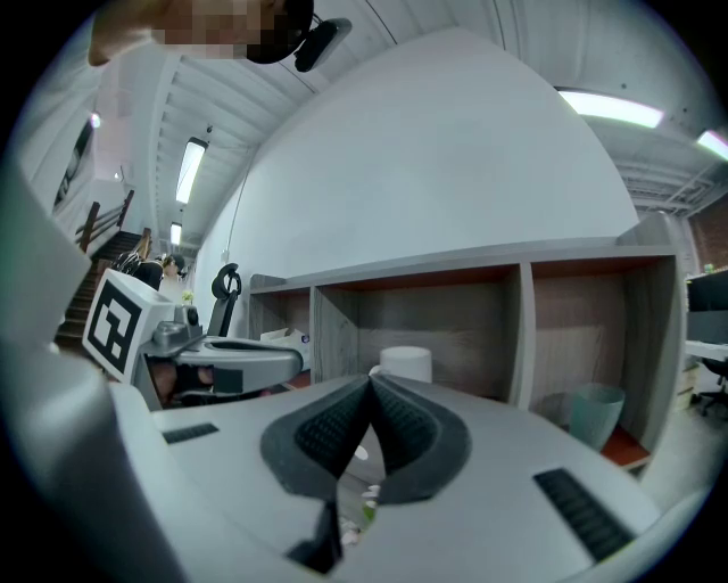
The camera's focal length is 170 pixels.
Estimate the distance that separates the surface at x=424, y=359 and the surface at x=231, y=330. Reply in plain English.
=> Straight-line distance, the surface at x=424, y=359 to the surface at x=231, y=330: 116.9 cm.
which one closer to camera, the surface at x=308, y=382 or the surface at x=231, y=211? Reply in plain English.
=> Between the surface at x=308, y=382 and the surface at x=231, y=211, the one more in the foreground is the surface at x=308, y=382.
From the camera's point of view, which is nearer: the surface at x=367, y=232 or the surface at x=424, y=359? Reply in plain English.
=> Of the surface at x=367, y=232 and the surface at x=424, y=359, the shallower in depth is the surface at x=424, y=359.
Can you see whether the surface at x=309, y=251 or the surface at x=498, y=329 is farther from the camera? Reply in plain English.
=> Looking at the surface at x=309, y=251 and the surface at x=498, y=329, the one further back is the surface at x=309, y=251.
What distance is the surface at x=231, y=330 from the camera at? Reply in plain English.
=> The surface at x=231, y=330 is at a depth of 90.9 cm.
